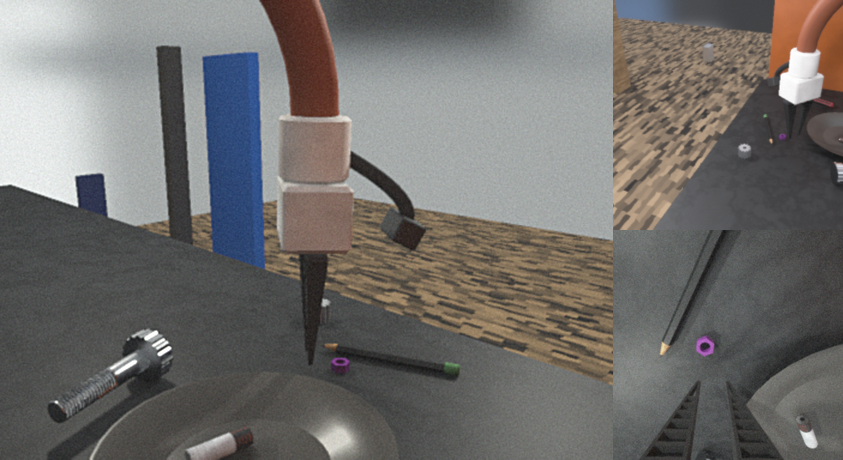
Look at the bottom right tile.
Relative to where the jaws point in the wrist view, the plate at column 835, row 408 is 46 mm down.
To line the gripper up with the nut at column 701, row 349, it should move 11 mm to the left and 29 mm up.
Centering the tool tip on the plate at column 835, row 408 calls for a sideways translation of 148 mm to the right.
